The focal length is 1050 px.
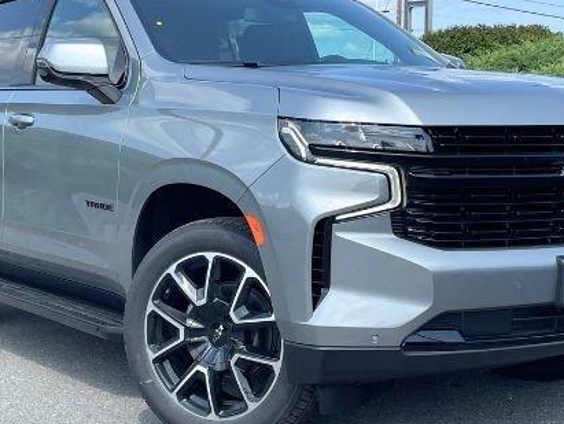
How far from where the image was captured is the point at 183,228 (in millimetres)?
4284

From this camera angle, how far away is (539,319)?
391 cm

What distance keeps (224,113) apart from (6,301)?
1.92m

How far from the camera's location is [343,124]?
3.74 meters

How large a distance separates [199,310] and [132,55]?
1.24m

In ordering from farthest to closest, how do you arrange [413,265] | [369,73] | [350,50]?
1. [350,50]
2. [369,73]
3. [413,265]

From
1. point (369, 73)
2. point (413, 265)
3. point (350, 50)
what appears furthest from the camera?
point (350, 50)

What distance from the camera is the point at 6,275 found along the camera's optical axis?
5.68 meters

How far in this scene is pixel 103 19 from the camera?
5.08 meters

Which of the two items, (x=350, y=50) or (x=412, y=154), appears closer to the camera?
(x=412, y=154)

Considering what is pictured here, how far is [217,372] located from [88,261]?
0.96 metres

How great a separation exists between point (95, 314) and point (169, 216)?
1.99 ft

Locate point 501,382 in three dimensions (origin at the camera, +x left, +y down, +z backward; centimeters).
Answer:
(-109, 84, -521)

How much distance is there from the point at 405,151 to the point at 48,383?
2482 mm

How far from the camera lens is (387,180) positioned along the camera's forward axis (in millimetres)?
3690

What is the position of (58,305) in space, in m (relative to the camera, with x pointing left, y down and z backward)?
(1.06, 0.44, -5.00)

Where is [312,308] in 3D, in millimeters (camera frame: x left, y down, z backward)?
(-108, 344, -3771)

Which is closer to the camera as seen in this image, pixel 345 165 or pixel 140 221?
pixel 345 165

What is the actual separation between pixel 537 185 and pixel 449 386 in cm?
159

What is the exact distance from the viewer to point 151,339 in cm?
439

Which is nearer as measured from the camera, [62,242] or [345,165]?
[345,165]

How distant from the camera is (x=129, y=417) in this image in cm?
467

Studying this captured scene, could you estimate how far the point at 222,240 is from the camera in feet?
13.4
